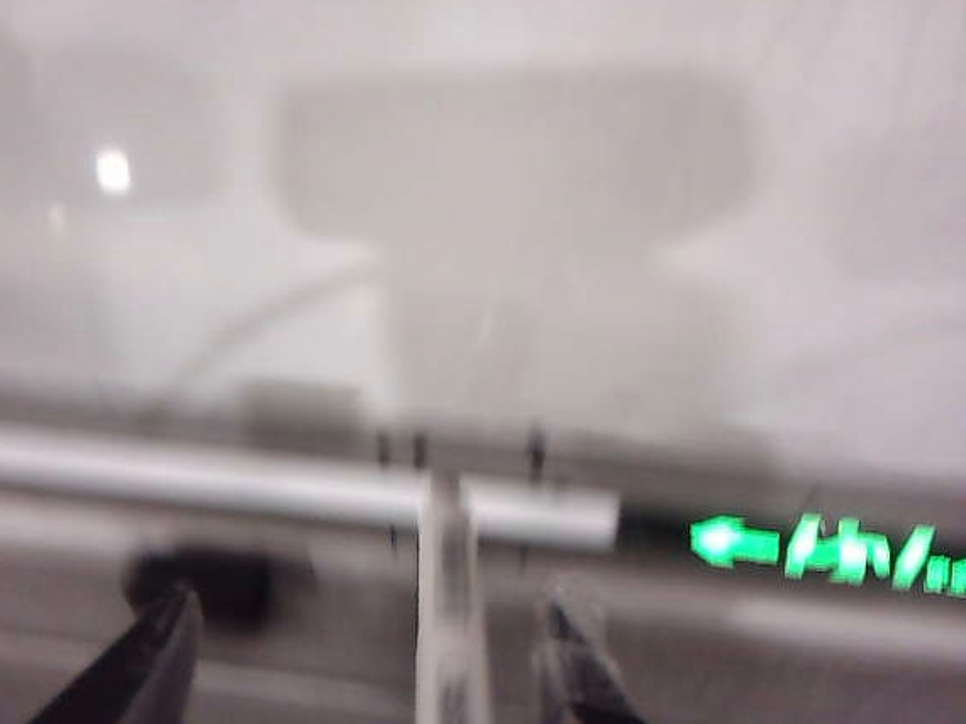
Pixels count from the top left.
Identify whether the whiteboard tray at pixel x=138, y=478 is left or right of the gripper in the image. Use a full sentence.

To line up with the whiteboard tray at pixel x=138, y=478, the gripper must shift left.

How far must you still advance to be level with the whiteboard tray at pixel x=138, y=478 (mm)? No need to be exact. Use a full sentence.

The remaining forward travel before the fingers are even with the whiteboard tray at pixel x=138, y=478 is 96 mm.

